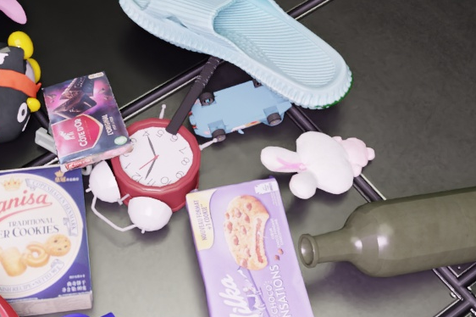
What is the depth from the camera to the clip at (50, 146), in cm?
82.5
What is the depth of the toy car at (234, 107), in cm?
84.5
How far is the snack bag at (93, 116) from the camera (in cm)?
81.4
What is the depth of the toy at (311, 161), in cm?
80.3
